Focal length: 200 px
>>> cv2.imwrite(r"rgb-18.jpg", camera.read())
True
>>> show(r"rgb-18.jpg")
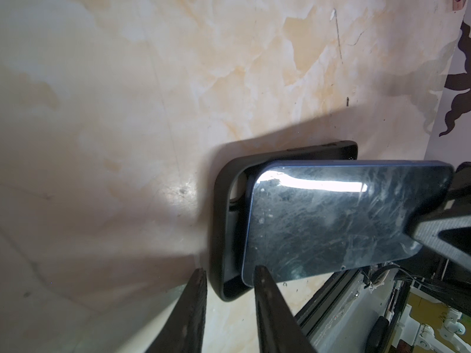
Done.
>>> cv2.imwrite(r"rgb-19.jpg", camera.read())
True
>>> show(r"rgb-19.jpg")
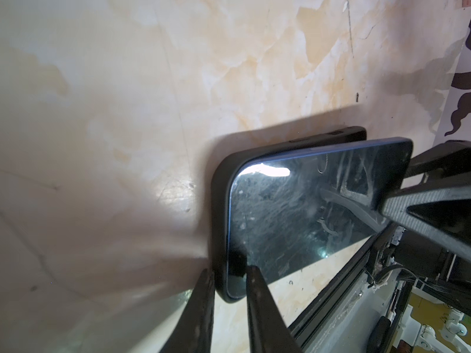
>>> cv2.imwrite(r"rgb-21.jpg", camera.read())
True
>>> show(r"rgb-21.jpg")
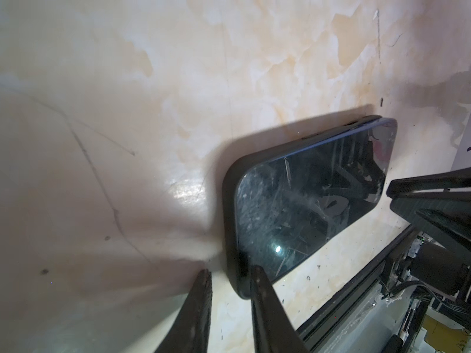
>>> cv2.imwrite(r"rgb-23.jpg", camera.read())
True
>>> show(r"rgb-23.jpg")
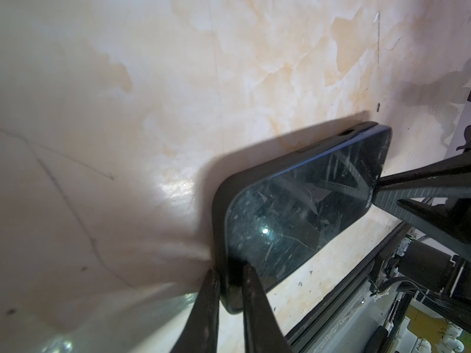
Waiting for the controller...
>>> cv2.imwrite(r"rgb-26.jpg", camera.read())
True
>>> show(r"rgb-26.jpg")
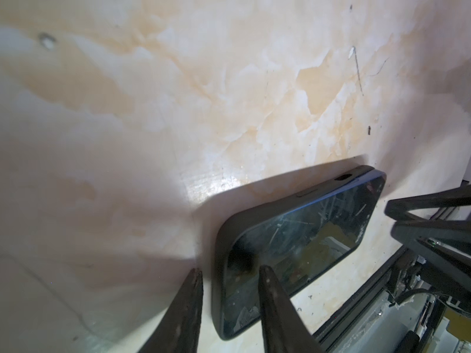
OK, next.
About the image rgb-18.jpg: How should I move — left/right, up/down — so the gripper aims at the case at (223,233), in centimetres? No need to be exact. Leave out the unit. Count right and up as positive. (0, 2)
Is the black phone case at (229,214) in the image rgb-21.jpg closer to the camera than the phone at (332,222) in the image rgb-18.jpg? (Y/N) Y
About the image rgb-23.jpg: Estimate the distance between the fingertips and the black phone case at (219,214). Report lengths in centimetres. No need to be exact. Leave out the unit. 4
